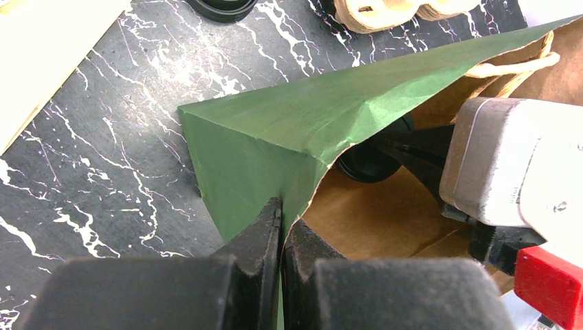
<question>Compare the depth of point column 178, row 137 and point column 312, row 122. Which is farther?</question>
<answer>point column 178, row 137</answer>
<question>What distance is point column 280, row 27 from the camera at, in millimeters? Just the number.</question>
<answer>356</answer>
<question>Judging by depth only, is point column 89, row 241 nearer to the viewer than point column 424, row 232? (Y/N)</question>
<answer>N</answer>
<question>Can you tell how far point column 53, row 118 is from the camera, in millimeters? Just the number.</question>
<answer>285</answer>
